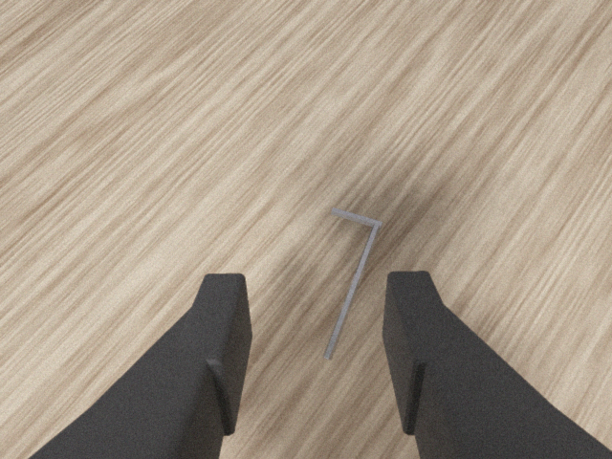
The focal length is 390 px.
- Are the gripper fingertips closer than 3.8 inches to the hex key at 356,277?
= yep
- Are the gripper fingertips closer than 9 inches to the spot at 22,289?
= yep
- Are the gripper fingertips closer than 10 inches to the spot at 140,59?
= yep
